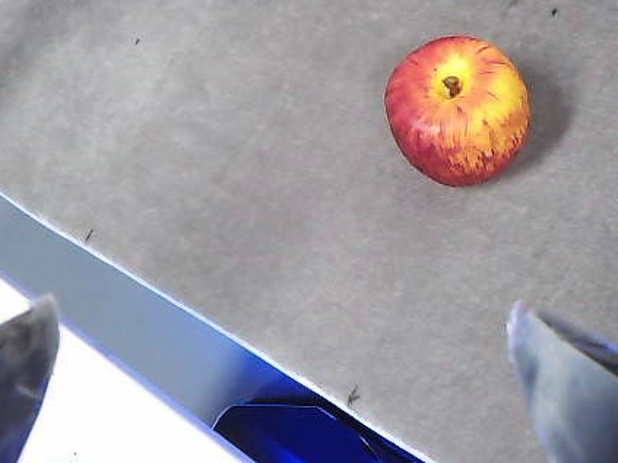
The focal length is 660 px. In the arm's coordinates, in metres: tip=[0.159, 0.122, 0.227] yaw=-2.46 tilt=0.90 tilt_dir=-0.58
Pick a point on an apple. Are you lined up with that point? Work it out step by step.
Apple: pixel (458, 110)
Where the gripper would land if lowered straight down: (444, 446)
Error right in the picture ~ 0.030 m
Error up in the picture ~ 0.142 m
Picture right, in the arm's axes = (cos(yaw), sin(yaw)) = (cos(-2.46), sin(-2.46)) = (-0.777, -0.630)
Picture up, in the arm's axes = (-sin(yaw), cos(yaw)) = (0.630, -0.777)
Move = error right * picture right + error up * picture up = 0.030 * (-0.777, -0.630) + 0.142 * (0.630, -0.777) = (0.066, -0.129) m
New position = tip + move = (0.159, 0.122) + (0.066, -0.129) = (0.225, -0.007) m
Distance to move = sqrt(0.066**2 + (-0.129)**2) = 0.145 m
Lined up (within 0.02 m)? 0.145 >= 0.02, so no
